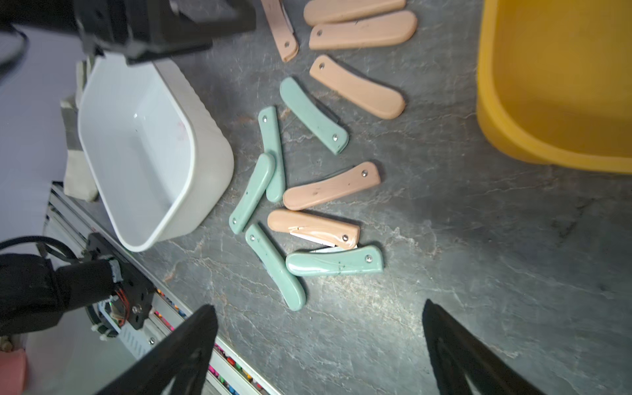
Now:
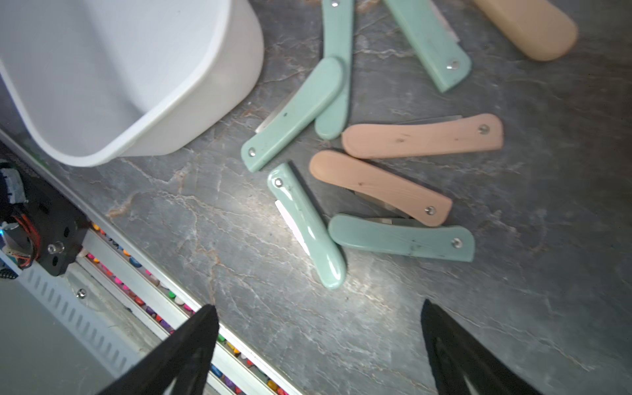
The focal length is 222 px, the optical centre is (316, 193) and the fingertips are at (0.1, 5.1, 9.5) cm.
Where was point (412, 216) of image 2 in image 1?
[335, 244]
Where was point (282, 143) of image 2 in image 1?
[250, 211]
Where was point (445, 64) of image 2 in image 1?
[331, 138]
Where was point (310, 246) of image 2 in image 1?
[277, 279]
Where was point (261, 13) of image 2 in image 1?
[231, 134]
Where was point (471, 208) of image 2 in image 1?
[378, 230]
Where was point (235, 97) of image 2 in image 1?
[221, 187]
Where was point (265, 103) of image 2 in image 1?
[240, 187]
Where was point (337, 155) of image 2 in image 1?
[280, 211]
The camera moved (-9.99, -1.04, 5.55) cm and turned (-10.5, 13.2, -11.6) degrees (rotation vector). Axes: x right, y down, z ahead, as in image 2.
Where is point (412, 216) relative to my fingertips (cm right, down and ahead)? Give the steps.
Match in image 1: (335, 244)
Lens distortion: small
Corrected for the turn = (335, 244) rotated by (10.5, -13.2, 11.6) degrees = (277, 200)
Parallax in x = 277 - 412 = -135 px
Pixels from centre = 277 - 316 = -39 px
Depth = (focal length * move right - pixels from centre * move ahead) / parallax = (222 * (-9.99) - (-39) * 5.55) / (-135) = (-2217.78 - (-216.45)) / (-135) = -2001.33 / (-135) = 14.8 cm
Right of the camera = (x - centre x) * depth / focal length = (412 - 316) * 14.8 / 222 = 6.4 cm
Down from the camera = (y - centre y) * depth / focal length = (216 - 193) * 14.8 / 222 = 1.5 cm
From the fingertips = (right, down, depth) - fingertips = (6.4, 1.5, 14.8) - (0.1, 5.1, 9.5) = (6.3, -3.6, 5.3) cm
If I closed now, would that point be between the fingertips? no
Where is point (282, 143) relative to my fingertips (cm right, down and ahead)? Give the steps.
Match in image 1: (250, 211)
Lens distortion: small
Corrected for the turn = (250, 211) rotated by (10.5, -13.2, 11.6) degrees = (190, 149)
Parallax in x = 190 - 282 = -92 px
Pixels from centre = 190 - 316 = -126 px
Depth = (focal length * move right - pixels from centre * move ahead) / parallax = (222 * (-9.99) - (-126) * 5.55) / (-92) = (-2217.78 - (-699.3)) / (-92) = -1518.48 / (-92) = 16.5 cm
Right of the camera ~ -2.5 cm
Down from the camera ~ -3.4 cm
From the fingertips = (right, down, depth) - fingertips = (-2.5, -3.4, 16.5) - (0.1, 5.1, 9.5) = (-2.6, -8.5, 7.0) cm
If I closed now, would that point be between the fingertips? no
